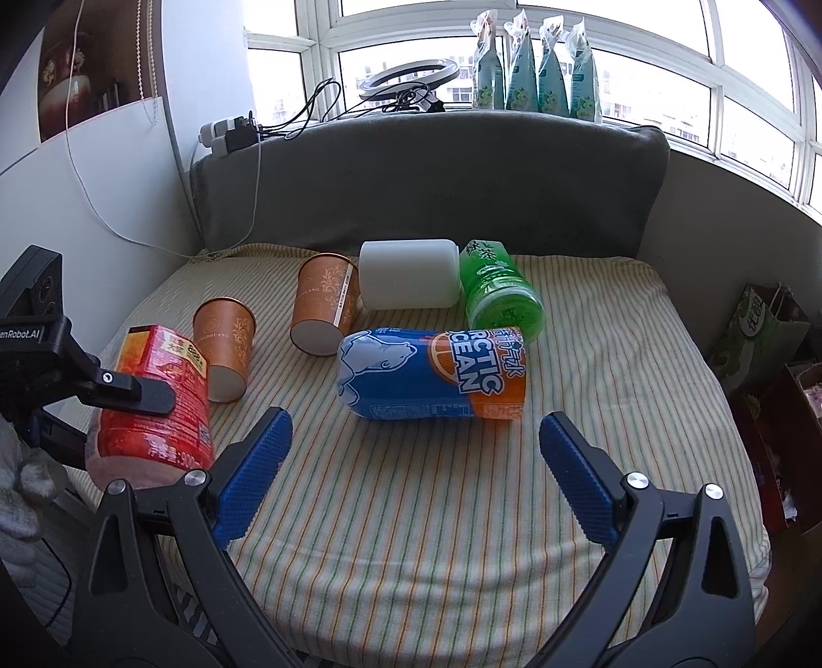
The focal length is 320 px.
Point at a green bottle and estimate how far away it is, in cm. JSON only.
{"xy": [501, 298], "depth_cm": 24.0}
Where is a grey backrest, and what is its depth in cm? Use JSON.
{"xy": [540, 184], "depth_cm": 38.2}
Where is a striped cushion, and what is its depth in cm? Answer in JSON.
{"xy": [421, 541], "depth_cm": 15.7}
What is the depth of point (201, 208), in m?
0.520
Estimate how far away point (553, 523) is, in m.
0.153
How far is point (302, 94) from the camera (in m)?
0.926
